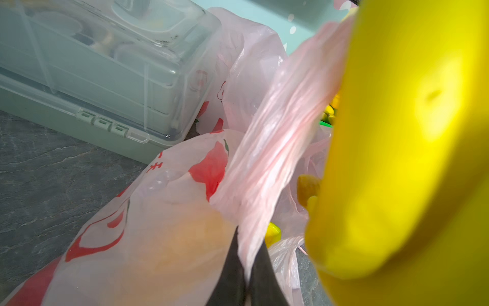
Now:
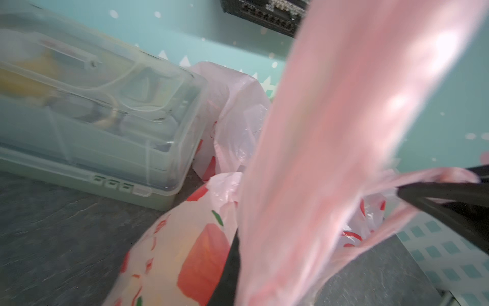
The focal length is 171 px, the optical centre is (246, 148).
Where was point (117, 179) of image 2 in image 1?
[109, 119]
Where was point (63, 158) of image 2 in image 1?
[44, 83]
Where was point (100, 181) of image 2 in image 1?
[88, 117]
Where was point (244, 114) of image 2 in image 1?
[261, 66]
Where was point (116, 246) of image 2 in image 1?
[107, 199]
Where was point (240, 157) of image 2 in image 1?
[252, 113]
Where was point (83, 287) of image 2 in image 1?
[67, 237]
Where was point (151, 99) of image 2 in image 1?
[154, 22]
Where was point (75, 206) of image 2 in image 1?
[63, 152]
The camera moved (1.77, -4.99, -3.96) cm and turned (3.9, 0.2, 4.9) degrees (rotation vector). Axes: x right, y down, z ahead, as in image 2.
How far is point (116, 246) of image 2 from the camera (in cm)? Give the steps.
Same point in image 1: (107, 199)
Lens distortion: small, but non-square pixels can throw off triangulation
Estimated depth ~ 30.5 cm
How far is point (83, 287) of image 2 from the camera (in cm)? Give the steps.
Same point in image 1: (67, 237)
Lens distortion: small, but non-square pixels can throw off triangulation
Estimated depth ~ 26.1 cm
